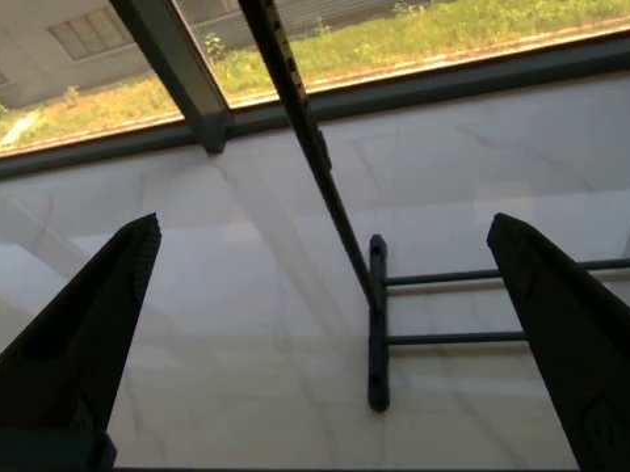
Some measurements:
Q: From where this photo was taken, how far away is point <33, 147>, in millimeters? Tell me briefly.
A: 1320 millimeters or so.
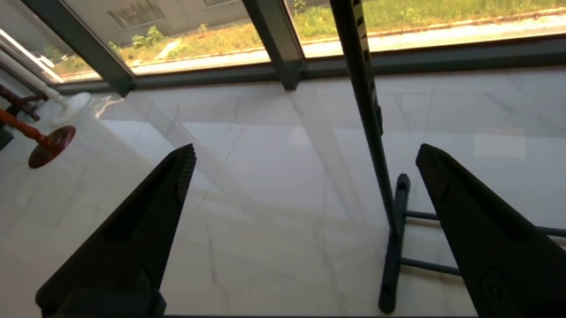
Q: From where this photo was taken, how far away is point <255, 60>, in millimeters? Tell me briefly.
A: 1148 millimeters or so.
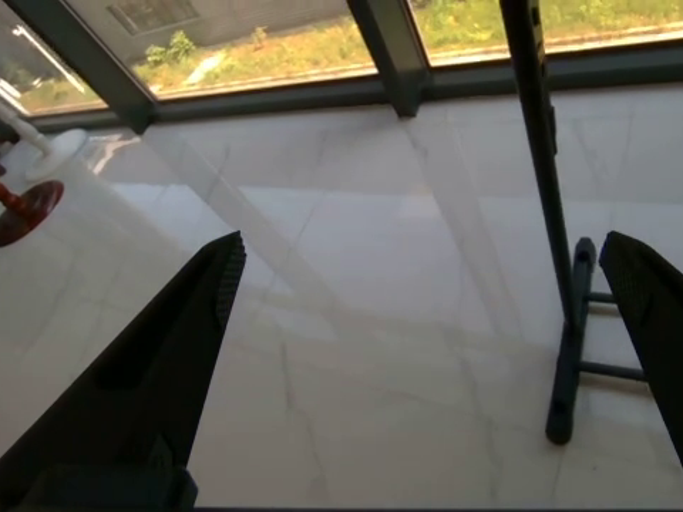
Q: From where this photo was taken, how far away is point <296, 108>, in millimeters? Tell me briefly.
A: 1229 millimeters or so.
